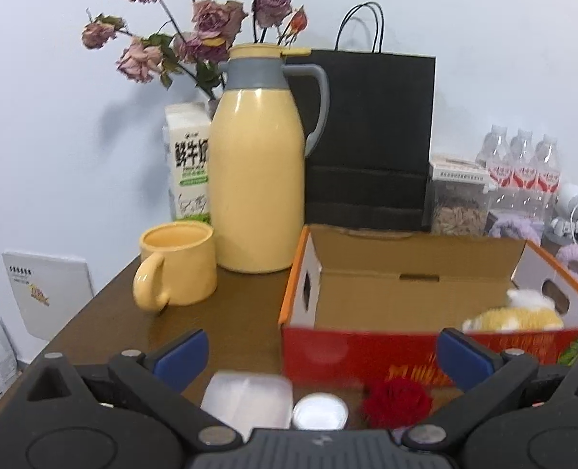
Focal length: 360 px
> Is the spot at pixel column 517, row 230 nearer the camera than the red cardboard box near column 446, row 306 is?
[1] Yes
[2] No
[2] No
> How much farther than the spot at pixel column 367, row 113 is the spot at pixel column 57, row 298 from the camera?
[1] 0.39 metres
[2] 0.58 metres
[1] 0.39 metres
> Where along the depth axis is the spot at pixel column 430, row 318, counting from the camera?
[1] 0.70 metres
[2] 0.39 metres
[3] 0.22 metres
[2] 0.39 metres
